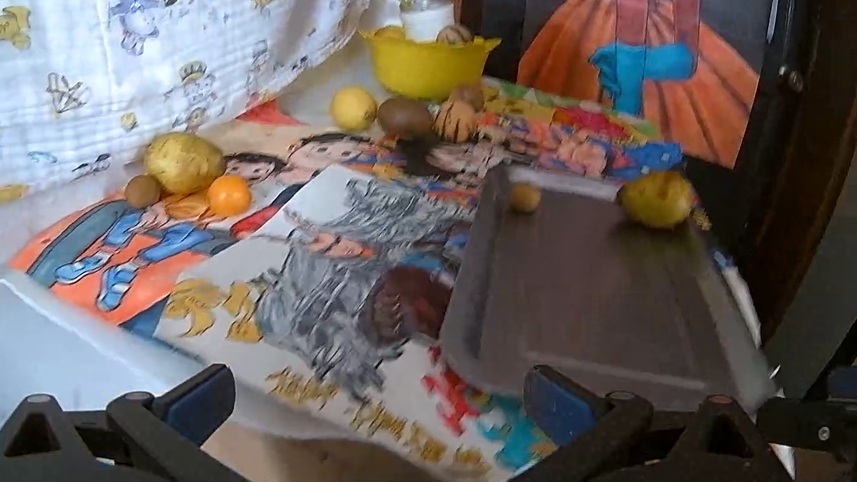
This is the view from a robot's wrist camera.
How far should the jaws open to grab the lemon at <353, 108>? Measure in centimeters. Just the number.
5.4
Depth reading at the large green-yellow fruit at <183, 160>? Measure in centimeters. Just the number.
33.5
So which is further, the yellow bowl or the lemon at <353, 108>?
yellow bowl
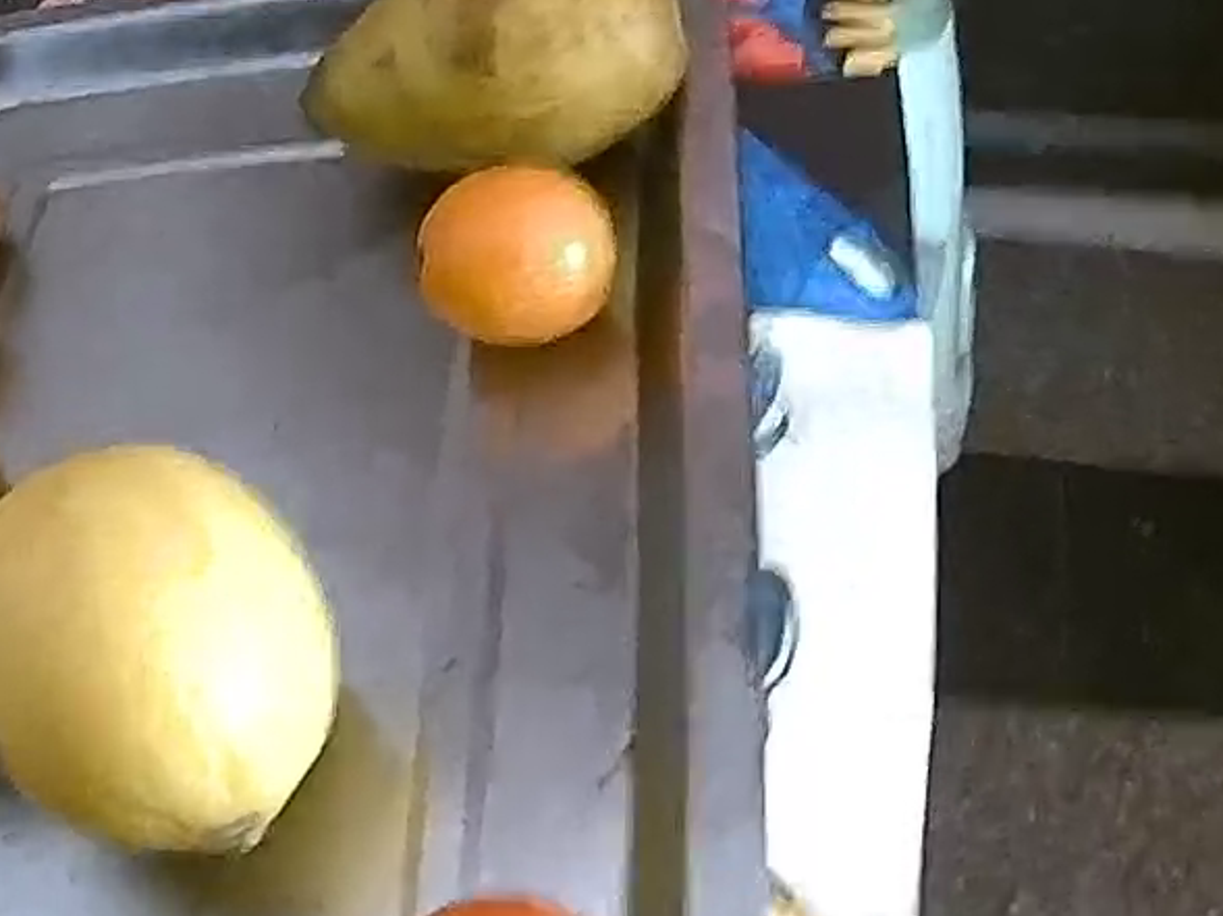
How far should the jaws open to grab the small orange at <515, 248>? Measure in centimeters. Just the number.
3.4
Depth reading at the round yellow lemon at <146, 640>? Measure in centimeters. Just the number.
20.3
